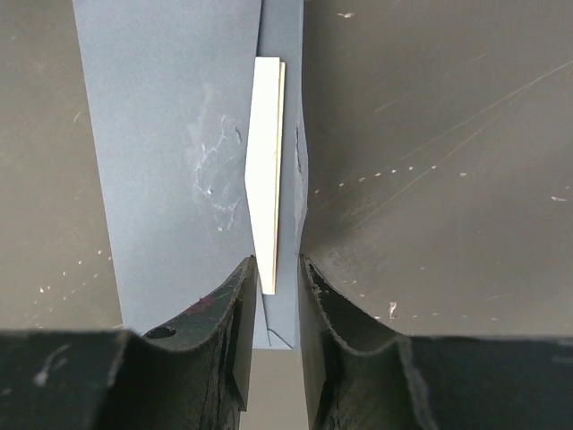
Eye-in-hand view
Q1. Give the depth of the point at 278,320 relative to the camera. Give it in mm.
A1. 218

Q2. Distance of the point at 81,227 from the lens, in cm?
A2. 20.5

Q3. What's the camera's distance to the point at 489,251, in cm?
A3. 19.6

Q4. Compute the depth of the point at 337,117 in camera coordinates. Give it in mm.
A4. 178

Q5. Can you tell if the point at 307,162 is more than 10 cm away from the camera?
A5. Yes

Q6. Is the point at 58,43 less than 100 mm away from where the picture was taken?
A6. No

